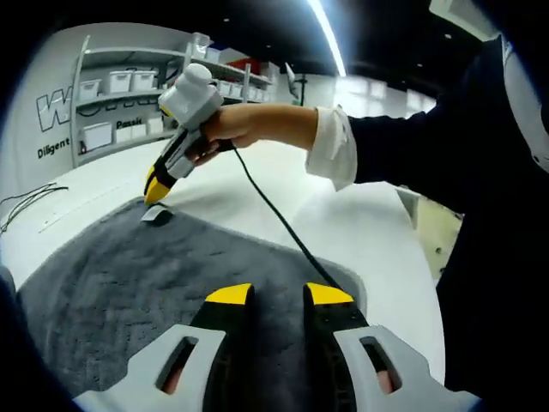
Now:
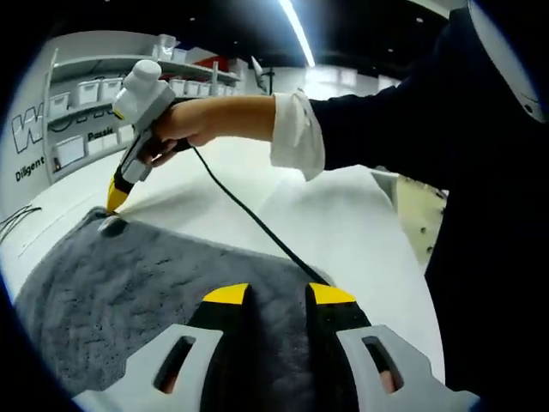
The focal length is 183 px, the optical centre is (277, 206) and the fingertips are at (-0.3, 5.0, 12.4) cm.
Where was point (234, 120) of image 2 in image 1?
[278, 128]
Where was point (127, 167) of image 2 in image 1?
[174, 163]
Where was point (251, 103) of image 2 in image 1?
[296, 114]
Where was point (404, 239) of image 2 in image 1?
[420, 253]
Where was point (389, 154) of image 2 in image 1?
[413, 172]
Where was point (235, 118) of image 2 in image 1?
[279, 126]
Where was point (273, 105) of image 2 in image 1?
[315, 118]
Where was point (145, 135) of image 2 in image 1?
[194, 134]
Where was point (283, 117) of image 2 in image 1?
[324, 131]
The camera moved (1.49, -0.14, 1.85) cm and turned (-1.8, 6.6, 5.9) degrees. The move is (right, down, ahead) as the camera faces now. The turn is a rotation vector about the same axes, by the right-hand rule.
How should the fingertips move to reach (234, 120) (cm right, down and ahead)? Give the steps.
Same point in image 1: (278, 128)
Lens distortion: too large to triangulate
Estimated depth ≈ 20.7 cm
Right of the camera ≈ -5.4 cm
Down from the camera ≈ -10.8 cm
Offset = (right, down, depth) − fingertips = (-5.4, -10.8, 20.7) − (-0.3, 5.0, 12.4) = (-5.1, -15.8, 8.3) cm
Between the fingers? no
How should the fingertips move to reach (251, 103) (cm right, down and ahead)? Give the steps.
Same point in image 1: (296, 114)
Lens distortion: too large to triangulate
Estimated depth ≈ 20.5 cm
Right of the camera ≈ -3.3 cm
Down from the camera ≈ -13.1 cm
Offset = (right, down, depth) − fingertips = (-3.3, -13.1, 20.5) − (-0.3, 5.0, 12.4) = (-3.0, -18.1, 8.1) cm
Between the fingers? no
